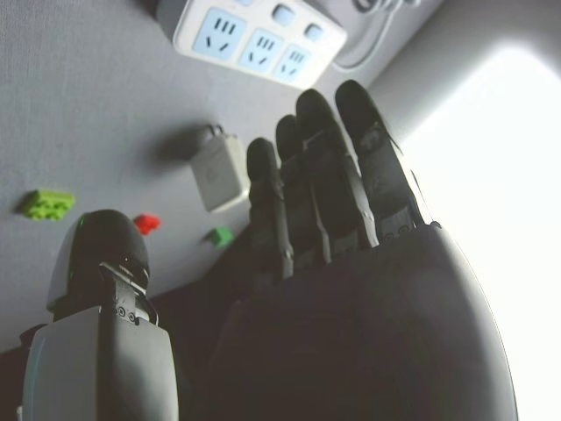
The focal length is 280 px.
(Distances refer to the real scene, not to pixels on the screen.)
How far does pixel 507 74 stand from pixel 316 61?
0.964ft

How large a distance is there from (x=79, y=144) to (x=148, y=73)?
86mm

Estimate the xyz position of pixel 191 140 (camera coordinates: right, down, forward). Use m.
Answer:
(-0.117, -0.086, 0.316)

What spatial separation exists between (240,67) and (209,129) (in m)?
0.102

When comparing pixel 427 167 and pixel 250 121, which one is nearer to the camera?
pixel 250 121

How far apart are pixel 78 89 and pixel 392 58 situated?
404 mm

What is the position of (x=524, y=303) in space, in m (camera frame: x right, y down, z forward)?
(0.384, 0.143, 0.473)

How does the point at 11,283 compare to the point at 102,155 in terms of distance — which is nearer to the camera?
the point at 102,155

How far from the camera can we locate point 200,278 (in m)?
0.764

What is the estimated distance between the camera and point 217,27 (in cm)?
19.4

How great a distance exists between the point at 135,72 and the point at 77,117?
0.058 meters

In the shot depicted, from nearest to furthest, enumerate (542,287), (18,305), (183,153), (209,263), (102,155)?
1. (102,155)
2. (183,153)
3. (18,305)
4. (542,287)
5. (209,263)

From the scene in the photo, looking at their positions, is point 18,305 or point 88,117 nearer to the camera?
point 88,117

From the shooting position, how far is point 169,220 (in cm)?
42.8

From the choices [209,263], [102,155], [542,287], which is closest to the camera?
[102,155]

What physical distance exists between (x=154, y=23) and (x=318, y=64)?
0.500 feet

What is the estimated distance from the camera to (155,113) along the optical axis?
0.851 ft

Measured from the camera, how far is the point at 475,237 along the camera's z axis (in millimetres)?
484

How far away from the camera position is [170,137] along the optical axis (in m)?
0.293

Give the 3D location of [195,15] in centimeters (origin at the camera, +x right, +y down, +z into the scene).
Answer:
(-6.4, -12.8, 17.8)

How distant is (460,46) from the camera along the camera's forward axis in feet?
1.305

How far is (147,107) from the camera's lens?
24.9 centimetres

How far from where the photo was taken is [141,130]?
265 mm
